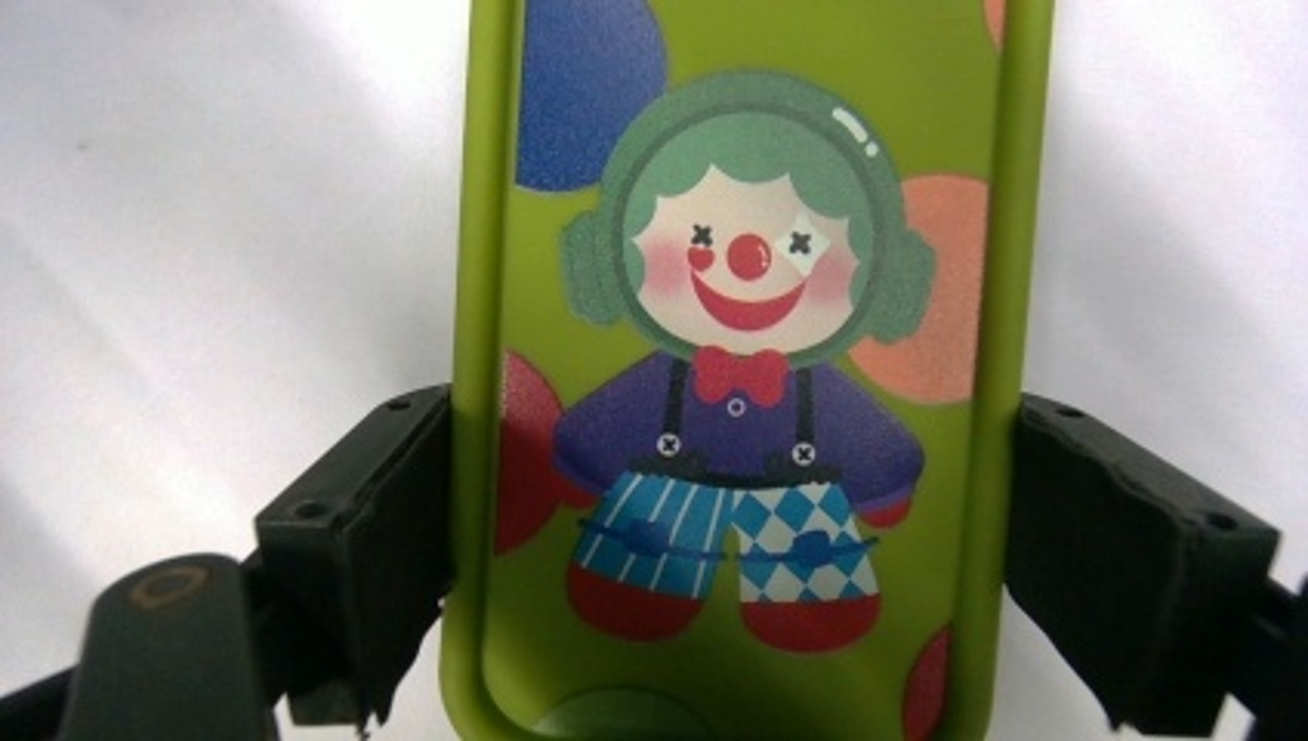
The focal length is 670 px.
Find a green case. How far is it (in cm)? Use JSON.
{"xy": [741, 384], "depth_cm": 7.6}
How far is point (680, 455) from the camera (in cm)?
7.7
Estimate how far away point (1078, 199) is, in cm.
9.9
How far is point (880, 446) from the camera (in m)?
0.076
